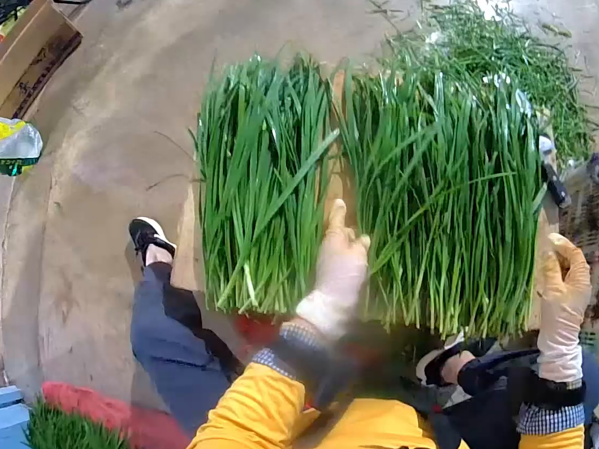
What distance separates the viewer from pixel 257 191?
1.519 feet

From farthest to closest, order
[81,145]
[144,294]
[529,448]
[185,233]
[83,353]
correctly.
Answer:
[81,145], [83,353], [144,294], [185,233], [529,448]

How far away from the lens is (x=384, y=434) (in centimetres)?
29.4

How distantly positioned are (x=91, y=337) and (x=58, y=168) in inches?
26.15

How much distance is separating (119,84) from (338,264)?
1.22 meters

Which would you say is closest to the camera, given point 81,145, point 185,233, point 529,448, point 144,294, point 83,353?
point 529,448

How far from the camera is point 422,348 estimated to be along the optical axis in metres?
0.74

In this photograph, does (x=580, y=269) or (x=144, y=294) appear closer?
(x=580, y=269)

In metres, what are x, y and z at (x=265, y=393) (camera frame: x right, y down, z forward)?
(-0.039, 0.171, 0.306)

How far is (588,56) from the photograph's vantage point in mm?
887

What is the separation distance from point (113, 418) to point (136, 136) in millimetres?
932

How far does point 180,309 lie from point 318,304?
33.8 centimetres

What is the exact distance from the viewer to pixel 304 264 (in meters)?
0.44

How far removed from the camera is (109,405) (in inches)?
32.51

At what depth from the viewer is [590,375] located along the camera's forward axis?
1.301ft

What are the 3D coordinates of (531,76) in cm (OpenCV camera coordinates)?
(71.5, -49.1, 78.9)

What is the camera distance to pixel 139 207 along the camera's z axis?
944 mm

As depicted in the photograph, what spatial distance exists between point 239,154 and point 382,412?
0.40 meters

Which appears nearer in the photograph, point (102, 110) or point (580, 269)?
point (580, 269)

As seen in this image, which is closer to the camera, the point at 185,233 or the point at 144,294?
the point at 185,233

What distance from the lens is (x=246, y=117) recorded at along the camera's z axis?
497 millimetres

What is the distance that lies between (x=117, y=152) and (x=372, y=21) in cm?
99.9

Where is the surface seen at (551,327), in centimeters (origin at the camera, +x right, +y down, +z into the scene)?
(27.6, 11.7, 27.8)
